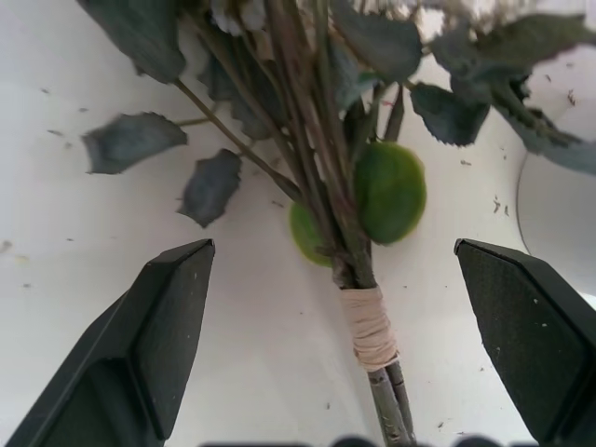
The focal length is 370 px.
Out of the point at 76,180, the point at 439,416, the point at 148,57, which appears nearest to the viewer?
the point at 148,57

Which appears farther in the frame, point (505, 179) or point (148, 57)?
point (505, 179)

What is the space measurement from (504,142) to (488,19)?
0.294ft

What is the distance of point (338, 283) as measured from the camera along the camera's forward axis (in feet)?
0.369

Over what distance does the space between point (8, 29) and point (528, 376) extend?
6.40 inches

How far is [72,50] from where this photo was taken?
0.110m

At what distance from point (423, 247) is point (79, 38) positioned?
0.136 metres

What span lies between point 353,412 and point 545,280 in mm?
94

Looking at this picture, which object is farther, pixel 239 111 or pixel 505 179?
pixel 505 179

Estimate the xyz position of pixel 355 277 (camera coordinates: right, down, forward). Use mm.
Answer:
(17, 16, 112)

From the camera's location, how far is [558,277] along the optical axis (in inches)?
2.85

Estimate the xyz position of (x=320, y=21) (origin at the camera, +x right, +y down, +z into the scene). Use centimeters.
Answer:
(0.5, -4.6, 8.1)

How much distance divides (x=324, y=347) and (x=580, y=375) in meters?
0.086

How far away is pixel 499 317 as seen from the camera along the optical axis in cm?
8.2

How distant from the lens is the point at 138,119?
0.106 m

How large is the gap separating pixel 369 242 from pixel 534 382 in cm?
5.2

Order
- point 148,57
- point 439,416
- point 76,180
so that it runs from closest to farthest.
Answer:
point 148,57 → point 76,180 → point 439,416

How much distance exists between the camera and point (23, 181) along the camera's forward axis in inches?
4.34

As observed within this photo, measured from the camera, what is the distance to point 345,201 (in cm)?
10.1

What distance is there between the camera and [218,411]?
127 millimetres

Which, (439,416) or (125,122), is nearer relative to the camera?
(125,122)

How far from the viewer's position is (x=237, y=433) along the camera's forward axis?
129mm

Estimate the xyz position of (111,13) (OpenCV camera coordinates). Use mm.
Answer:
(-43, -49, 82)
